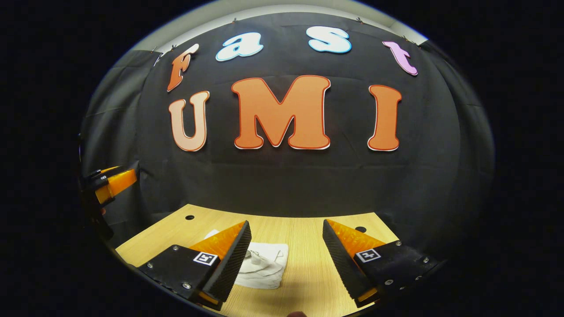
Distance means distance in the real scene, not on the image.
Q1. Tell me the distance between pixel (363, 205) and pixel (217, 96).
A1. about 32.8 inches

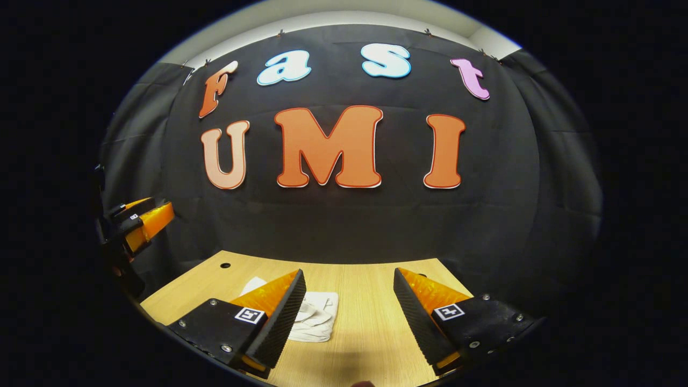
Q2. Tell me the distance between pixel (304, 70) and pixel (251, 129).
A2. about 12.4 inches

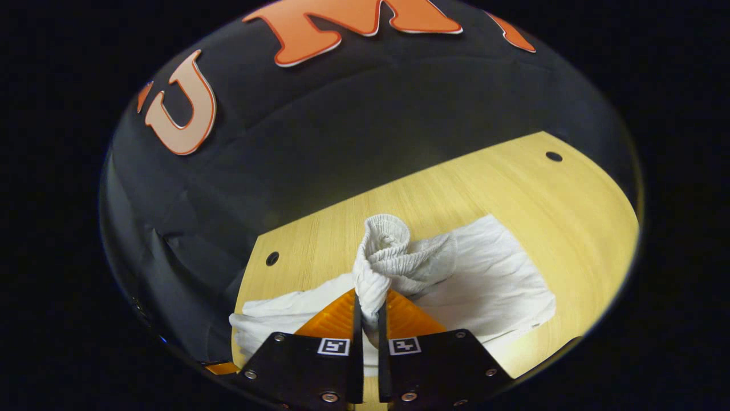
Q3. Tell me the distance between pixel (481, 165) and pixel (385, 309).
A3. about 20.3 inches

